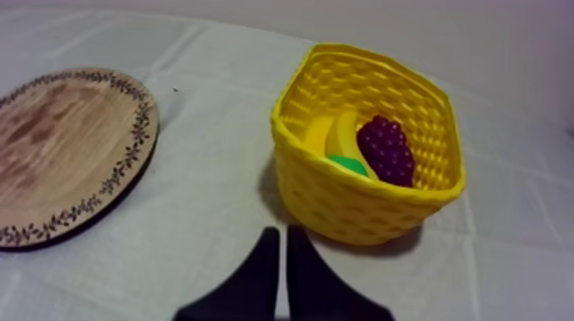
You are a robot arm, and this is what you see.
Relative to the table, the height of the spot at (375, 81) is 2.7 inches.
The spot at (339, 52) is 3.8 inches above the table.
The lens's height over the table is 10.6 inches.
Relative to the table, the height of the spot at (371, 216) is 2.6 inches.
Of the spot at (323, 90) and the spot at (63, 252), the spot at (323, 90) is higher.
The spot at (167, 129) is 0.0 inches above the table.
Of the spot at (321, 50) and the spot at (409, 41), the spot at (409, 41) is lower.
